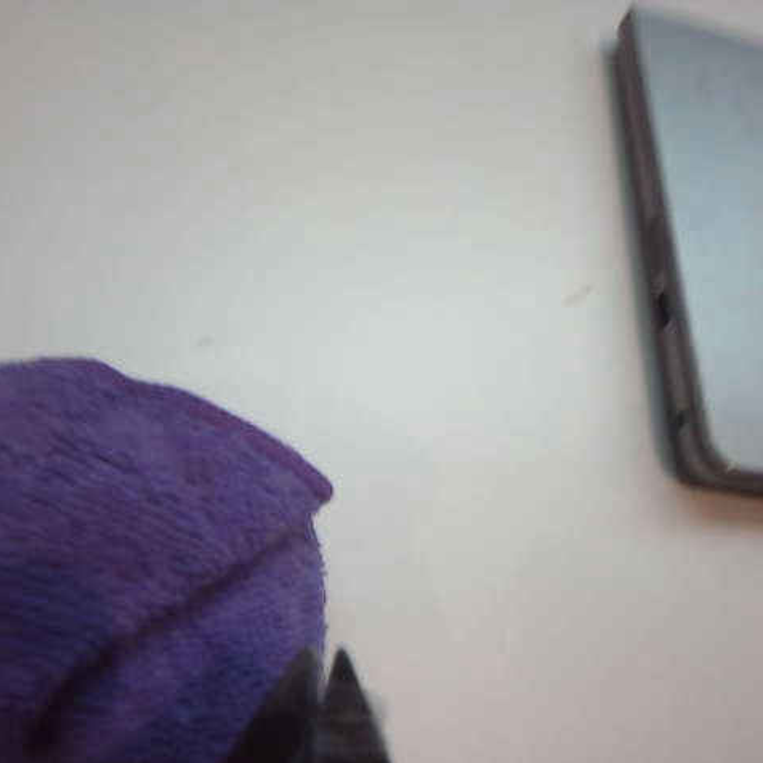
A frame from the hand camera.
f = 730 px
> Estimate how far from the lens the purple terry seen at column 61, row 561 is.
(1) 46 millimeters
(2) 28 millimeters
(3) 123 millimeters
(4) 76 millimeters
3
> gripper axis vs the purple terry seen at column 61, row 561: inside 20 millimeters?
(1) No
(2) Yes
1
